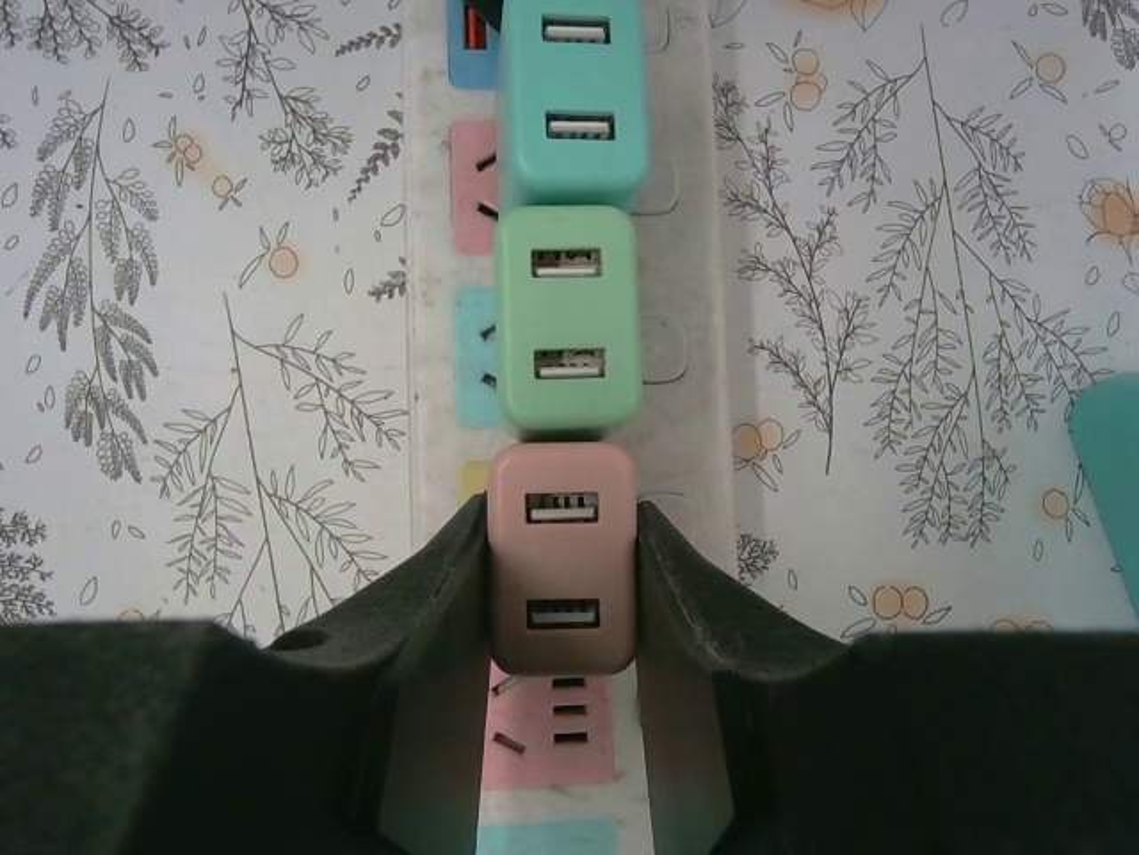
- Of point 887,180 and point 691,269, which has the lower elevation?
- It's point 887,180.
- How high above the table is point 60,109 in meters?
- It's 0.00 m up.
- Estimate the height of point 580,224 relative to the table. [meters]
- It's 0.08 m up.
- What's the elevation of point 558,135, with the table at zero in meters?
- Its height is 0.08 m.
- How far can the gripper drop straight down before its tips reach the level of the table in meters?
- The drop is 0.05 m.
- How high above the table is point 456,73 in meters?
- It's 0.03 m up.
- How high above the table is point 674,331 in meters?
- Its height is 0.03 m.
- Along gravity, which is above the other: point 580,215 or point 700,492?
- It's point 580,215.
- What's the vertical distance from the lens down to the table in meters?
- It's 0.20 m up.
